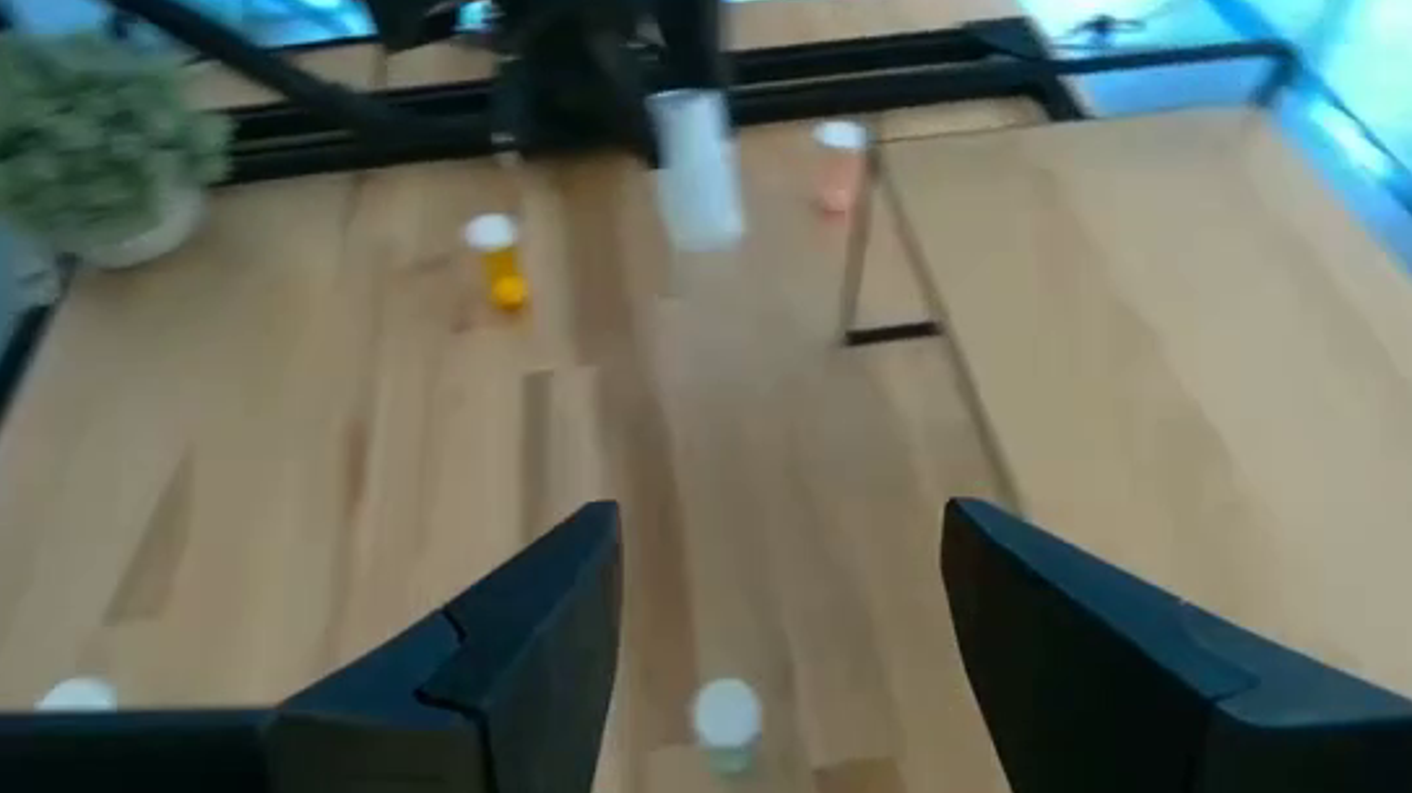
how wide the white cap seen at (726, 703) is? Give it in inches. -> 1.1 inches
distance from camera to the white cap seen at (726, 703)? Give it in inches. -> 13.1 inches
